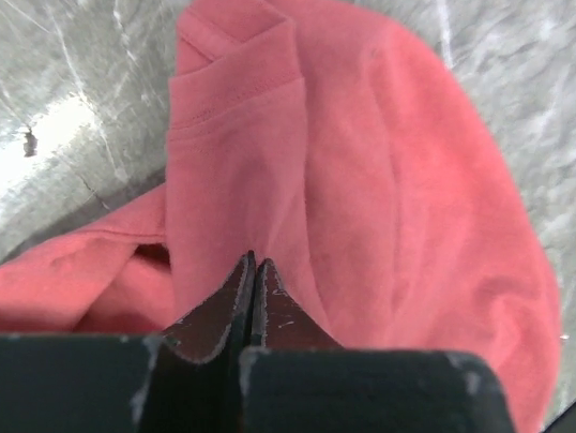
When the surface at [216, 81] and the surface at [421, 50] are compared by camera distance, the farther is the surface at [421, 50].
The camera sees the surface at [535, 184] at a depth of 0.28 meters.
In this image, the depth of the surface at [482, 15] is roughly 0.23 meters.
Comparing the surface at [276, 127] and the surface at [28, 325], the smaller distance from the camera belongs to the surface at [276, 127].
